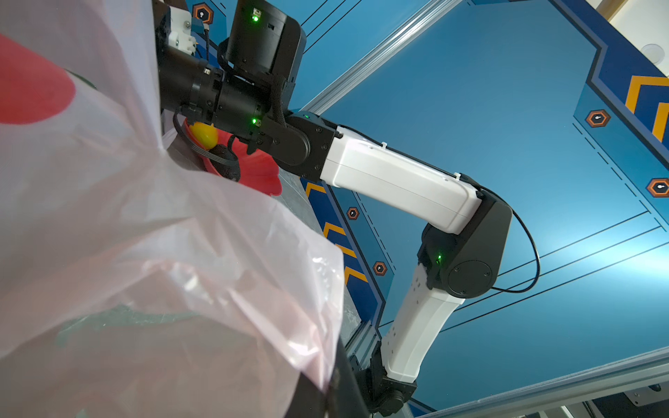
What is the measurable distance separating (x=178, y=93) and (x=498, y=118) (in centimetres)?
79.5

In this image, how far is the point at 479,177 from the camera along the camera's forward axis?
683mm

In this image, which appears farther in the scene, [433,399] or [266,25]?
[433,399]

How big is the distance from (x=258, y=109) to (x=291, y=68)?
0.167ft

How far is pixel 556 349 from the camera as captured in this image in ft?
1.904

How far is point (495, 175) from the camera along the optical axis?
2.185ft

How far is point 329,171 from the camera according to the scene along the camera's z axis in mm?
259

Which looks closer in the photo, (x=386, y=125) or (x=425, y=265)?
(x=425, y=265)

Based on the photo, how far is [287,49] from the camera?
225 mm

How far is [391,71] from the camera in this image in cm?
82.4

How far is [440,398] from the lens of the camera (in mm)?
676

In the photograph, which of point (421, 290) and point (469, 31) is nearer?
point (421, 290)

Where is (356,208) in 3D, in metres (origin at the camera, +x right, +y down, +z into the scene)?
(0.109, 0.006, 0.835)

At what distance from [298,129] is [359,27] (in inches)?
26.09

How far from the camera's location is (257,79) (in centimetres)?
23.6

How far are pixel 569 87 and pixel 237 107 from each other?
0.845 m

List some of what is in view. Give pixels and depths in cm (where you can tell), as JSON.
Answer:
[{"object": "yellow fruit", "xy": [204, 134], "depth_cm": 39.7}, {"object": "dark fruit", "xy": [225, 154]}]

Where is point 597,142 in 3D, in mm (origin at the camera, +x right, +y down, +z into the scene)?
(676, -148, 583)
